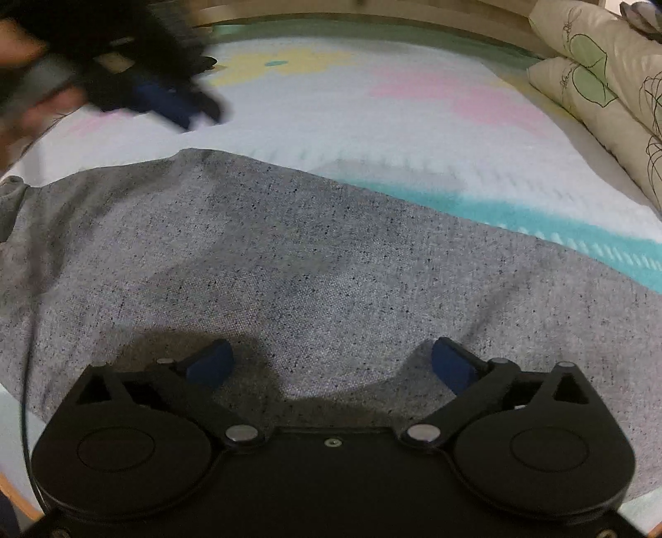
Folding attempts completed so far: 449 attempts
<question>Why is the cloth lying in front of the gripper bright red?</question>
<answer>The cloth in front of the gripper is actually grey, not red.</answer>
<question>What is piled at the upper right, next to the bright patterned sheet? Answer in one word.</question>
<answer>Pillows</answer>
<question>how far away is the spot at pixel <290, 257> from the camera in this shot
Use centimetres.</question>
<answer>Around 16.4 centimeters.</answer>
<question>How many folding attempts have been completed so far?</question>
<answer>449 attempts</answer>
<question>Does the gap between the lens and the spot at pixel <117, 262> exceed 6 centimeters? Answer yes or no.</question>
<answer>Yes.</answer>
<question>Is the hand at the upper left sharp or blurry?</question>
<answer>Blurry</answer>
